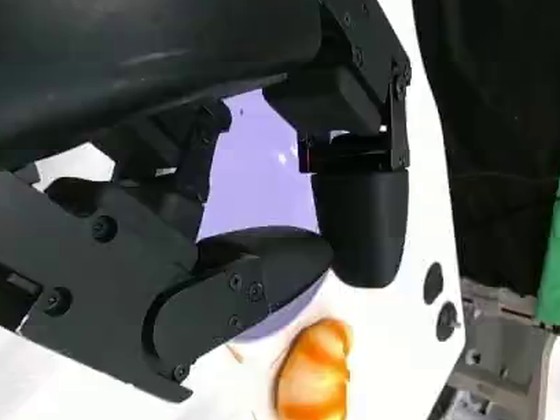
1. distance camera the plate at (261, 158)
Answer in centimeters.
The camera is 40.9 centimeters from the plate at (261, 158).
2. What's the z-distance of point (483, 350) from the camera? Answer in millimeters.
Around 2822 millimeters.
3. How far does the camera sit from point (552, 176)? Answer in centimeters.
The depth is 91.6 centimeters.
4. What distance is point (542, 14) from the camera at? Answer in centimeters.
Approximately 81.6 centimeters.
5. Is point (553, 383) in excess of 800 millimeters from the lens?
yes
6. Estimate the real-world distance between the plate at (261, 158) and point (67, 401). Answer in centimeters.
Roughly 20.3 centimeters in a straight line.
